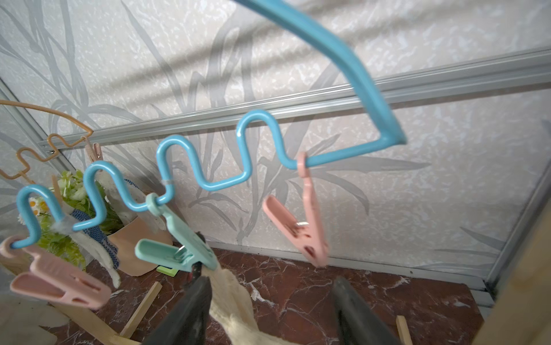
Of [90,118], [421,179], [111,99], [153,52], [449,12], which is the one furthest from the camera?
[90,118]

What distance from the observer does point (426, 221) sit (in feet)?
1.289

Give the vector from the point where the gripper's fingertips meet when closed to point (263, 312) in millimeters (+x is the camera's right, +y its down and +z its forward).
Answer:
(-14, 242, 345)

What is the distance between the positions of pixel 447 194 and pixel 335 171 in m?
0.198

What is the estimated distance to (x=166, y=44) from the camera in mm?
364

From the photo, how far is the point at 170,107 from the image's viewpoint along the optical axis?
43.9 cm

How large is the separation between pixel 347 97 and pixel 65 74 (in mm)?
662

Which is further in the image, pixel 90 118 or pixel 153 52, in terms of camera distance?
pixel 90 118

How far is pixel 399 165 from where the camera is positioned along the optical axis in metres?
0.352

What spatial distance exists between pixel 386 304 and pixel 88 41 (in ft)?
2.645

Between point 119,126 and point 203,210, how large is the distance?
0.977ft

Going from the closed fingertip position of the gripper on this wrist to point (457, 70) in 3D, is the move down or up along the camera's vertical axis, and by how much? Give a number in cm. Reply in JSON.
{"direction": "up", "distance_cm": 16.5}

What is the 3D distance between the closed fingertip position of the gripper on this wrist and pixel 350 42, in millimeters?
314

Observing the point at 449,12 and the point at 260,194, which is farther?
the point at 260,194

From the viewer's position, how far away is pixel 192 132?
1.508 feet

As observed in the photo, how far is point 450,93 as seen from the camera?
0.242m

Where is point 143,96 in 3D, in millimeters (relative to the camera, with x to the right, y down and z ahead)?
(-289, -165, 444)

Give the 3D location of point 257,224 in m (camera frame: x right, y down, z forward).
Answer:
(-0.034, 0.137, 0.561)

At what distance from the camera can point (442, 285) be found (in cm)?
40.1

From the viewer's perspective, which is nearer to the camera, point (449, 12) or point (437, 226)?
point (449, 12)

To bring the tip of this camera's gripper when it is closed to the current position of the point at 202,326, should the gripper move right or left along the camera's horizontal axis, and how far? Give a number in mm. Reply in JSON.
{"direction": "left", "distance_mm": 30}

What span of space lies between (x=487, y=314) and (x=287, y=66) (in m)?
0.551

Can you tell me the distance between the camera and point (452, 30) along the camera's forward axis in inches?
9.46

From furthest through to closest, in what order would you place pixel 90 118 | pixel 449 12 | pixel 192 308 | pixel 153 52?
1. pixel 90 118
2. pixel 153 52
3. pixel 449 12
4. pixel 192 308

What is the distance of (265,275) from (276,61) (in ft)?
1.517

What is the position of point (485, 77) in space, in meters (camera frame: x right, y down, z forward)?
(0.258, -0.106, 0.230)

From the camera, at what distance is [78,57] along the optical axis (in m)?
0.440
